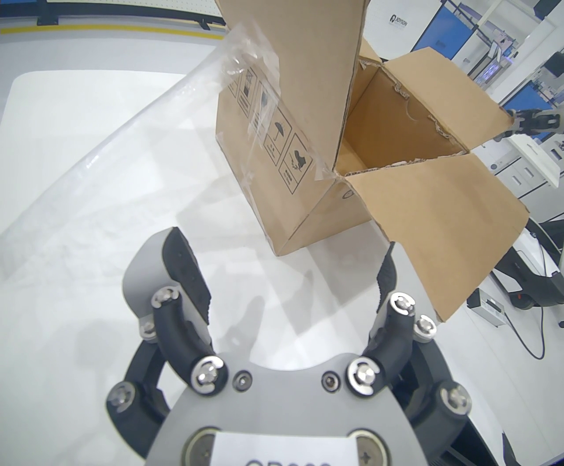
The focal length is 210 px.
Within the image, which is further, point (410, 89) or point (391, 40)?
point (391, 40)

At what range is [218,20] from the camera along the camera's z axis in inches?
68.94

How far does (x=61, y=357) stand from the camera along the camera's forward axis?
0.562 ft

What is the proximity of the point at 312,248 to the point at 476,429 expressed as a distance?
0.729 m

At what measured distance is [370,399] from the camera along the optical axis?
55 mm

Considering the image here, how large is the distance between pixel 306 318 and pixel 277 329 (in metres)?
0.041

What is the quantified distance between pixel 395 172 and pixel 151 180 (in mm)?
297

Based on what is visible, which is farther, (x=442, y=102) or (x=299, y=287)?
(x=442, y=102)

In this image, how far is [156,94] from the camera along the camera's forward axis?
1.171 feet

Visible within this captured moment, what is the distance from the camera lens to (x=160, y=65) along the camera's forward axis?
1.356m

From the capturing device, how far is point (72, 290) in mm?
198

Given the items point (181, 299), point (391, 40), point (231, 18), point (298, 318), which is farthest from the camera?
point (391, 40)

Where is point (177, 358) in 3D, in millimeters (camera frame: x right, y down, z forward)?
(-35, 40, 66)

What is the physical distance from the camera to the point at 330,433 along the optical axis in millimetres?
49

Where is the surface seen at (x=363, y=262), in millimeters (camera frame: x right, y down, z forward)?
(123, 47, 336)

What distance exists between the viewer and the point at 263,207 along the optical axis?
27.8 cm

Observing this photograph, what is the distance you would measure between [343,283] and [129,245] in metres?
0.279

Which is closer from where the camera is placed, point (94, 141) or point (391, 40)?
point (94, 141)

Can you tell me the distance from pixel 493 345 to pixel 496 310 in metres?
0.218

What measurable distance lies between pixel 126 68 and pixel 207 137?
1541mm

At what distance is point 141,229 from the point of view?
24.7cm

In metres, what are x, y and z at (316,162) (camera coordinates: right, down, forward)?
(0.025, -0.059, 0.174)

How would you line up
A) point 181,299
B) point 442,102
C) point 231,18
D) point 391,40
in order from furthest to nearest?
1. point 391,40
2. point 442,102
3. point 231,18
4. point 181,299
